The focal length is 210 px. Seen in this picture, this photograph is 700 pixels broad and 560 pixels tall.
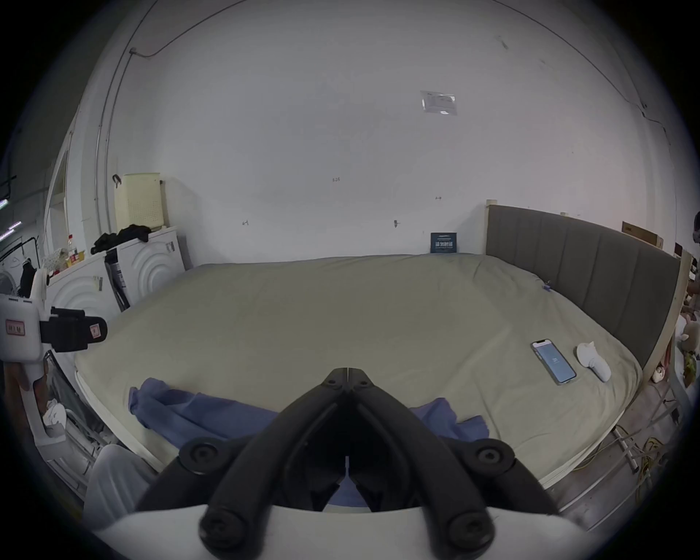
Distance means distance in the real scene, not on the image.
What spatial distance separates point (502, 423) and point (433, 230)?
1125 mm

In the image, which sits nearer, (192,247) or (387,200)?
(387,200)

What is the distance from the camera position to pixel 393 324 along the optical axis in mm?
529

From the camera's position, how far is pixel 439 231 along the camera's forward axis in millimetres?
1175

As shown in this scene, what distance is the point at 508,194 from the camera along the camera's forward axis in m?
1.034

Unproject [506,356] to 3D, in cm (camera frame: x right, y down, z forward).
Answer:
(34.9, 16.9, 35.7)

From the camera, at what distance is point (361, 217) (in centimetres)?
118.3

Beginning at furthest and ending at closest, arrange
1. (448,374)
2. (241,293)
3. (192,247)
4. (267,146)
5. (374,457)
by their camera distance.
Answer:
(192,247) → (267,146) → (241,293) → (448,374) → (374,457)

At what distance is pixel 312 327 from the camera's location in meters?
0.536

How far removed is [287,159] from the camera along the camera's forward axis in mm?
1078

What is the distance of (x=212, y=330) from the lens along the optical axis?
0.525m

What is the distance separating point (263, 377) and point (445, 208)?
1.240 meters

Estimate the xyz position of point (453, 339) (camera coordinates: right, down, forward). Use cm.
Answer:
(24.6, 14.2, 44.2)

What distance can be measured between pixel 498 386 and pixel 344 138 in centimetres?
128.9

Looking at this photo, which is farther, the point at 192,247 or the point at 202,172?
the point at 192,247

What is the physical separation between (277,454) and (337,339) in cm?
45.4

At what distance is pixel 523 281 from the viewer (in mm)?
624

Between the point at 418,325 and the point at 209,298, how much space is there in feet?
2.619

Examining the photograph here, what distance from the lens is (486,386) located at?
305 mm

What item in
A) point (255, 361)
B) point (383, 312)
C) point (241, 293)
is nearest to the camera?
point (255, 361)

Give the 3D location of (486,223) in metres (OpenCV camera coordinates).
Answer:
(0.846, -0.356, 1.081)

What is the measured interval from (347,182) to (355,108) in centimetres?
47.3
